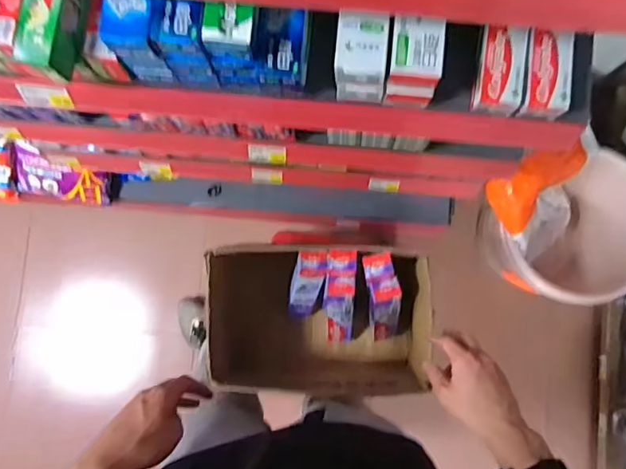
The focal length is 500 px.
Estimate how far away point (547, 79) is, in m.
0.557
